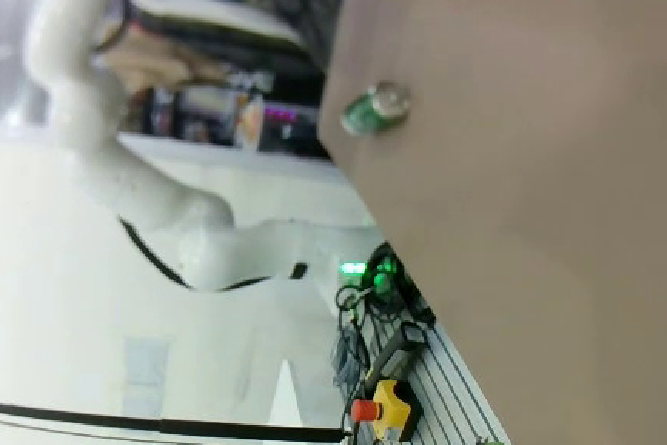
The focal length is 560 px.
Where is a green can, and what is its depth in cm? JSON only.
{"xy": [381, 107], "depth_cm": 69.5}
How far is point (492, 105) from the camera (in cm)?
48.3
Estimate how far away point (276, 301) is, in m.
2.140
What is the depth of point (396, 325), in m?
0.994
